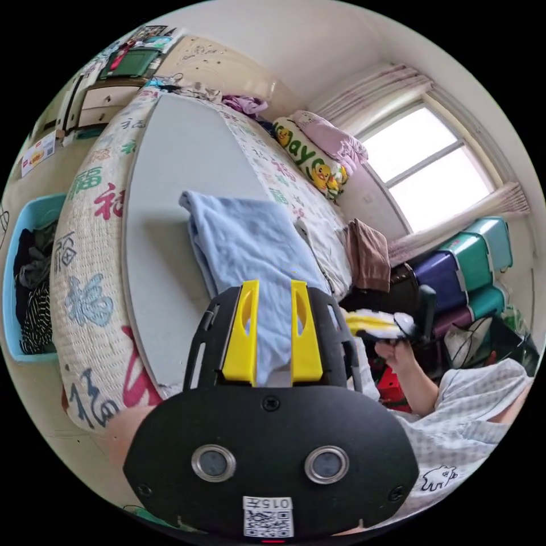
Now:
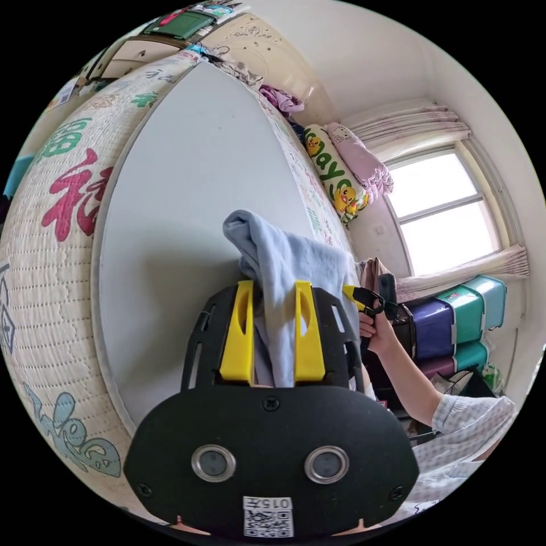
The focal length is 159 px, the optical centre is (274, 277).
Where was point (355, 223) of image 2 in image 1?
[343, 198]
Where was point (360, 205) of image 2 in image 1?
[340, 179]
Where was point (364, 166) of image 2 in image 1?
[332, 142]
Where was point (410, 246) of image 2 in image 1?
[402, 207]
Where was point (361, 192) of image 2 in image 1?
[335, 166]
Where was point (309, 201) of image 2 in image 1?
[273, 183]
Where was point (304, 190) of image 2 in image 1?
[267, 176]
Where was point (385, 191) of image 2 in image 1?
[361, 160]
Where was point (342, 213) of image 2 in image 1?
[325, 190]
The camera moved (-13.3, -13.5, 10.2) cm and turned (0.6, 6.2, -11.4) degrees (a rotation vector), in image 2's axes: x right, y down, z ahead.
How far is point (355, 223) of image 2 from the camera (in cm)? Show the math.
In image 1: (343, 198)
Lens distortion: too large to triangulate
Estimated depth ≈ 161.6 cm
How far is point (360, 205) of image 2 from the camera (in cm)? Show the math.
In image 1: (340, 179)
Lens distortion: too large to triangulate
Estimated depth ≈ 123.7 cm
